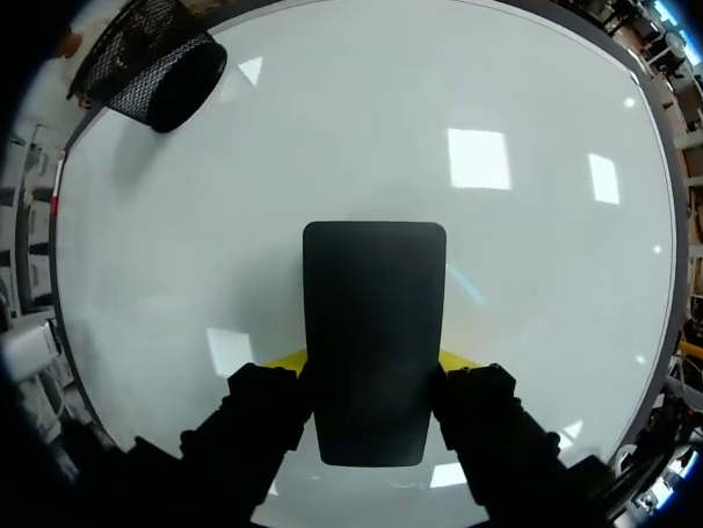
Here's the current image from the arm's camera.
The photo places the point at [197, 301] at a depth of 5 in.
Judging by eye, the eraser seen at [374, 340] is 3 in from the camera.
From where the picture was taken, the point at [207, 197] is about 5 in away.
From the viewpoint of this photo, the point at [169, 273] is 5 in away.
The scene depth at the point at [238, 200] is 5 in.
When the point at [447, 185] and the point at [359, 287] are compared by camera distance, the farther is the point at [447, 185].
The range from the camera to the point at [299, 280] is 5 in.
The point at [359, 287] and the point at [238, 200] are 3 in apart.
